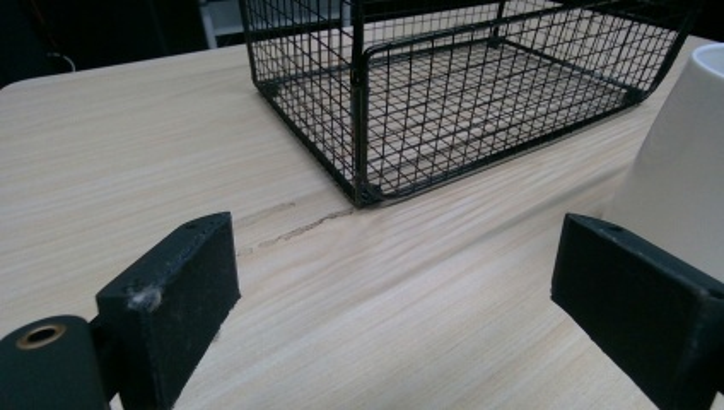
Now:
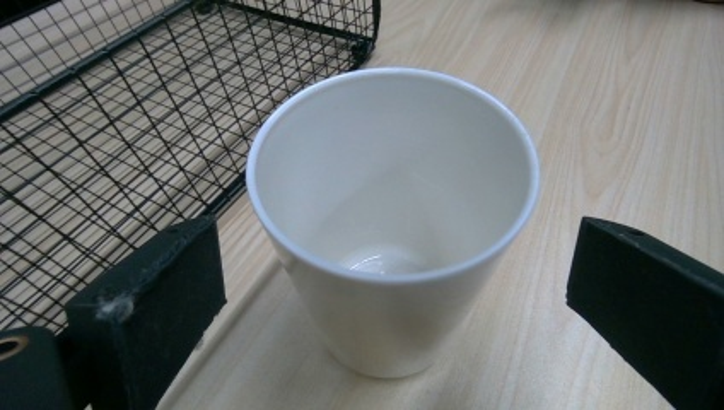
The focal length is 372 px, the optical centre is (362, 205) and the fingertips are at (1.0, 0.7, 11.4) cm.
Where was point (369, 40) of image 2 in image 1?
[642, 91]
